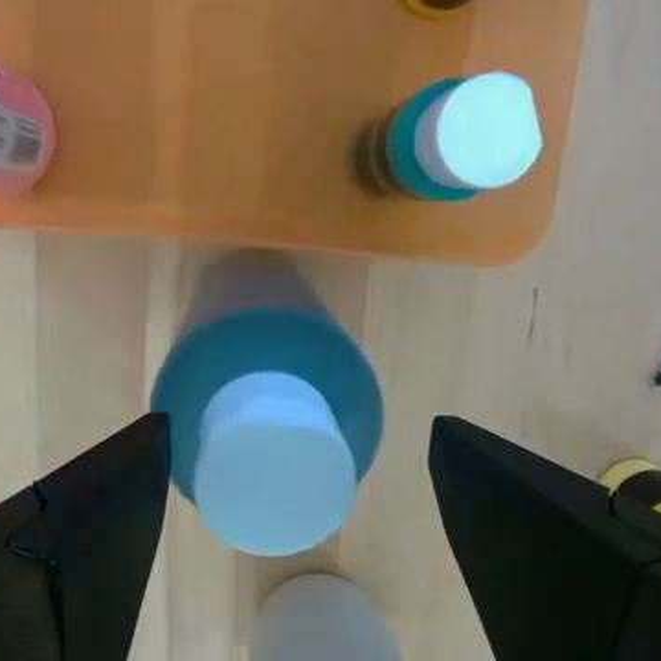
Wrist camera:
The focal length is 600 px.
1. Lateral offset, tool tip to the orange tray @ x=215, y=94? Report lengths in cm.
2.2 centimetres to the left
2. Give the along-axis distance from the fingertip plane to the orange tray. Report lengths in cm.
15.7 centimetres
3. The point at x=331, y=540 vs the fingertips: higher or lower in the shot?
lower
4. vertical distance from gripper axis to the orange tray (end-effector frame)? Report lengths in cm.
6.5 centimetres up
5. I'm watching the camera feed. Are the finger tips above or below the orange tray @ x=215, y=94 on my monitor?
below
